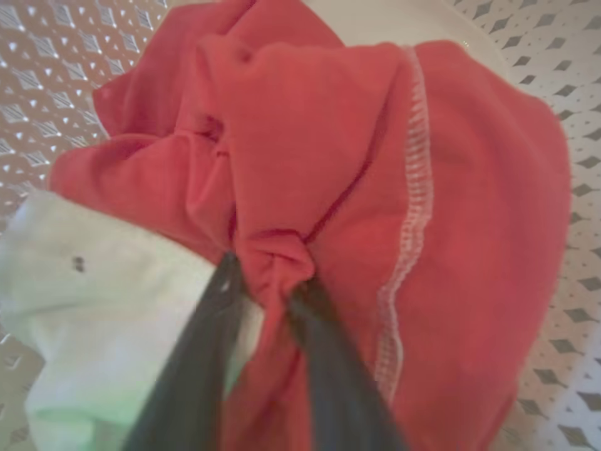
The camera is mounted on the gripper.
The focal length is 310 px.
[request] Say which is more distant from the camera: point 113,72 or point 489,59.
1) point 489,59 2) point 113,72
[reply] 1
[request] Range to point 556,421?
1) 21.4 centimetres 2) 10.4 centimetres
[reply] 2
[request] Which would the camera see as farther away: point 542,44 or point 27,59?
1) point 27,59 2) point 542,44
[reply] 2
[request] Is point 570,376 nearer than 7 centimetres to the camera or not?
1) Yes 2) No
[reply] 2
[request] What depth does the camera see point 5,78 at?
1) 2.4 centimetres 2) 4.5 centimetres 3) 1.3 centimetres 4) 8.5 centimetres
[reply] 4
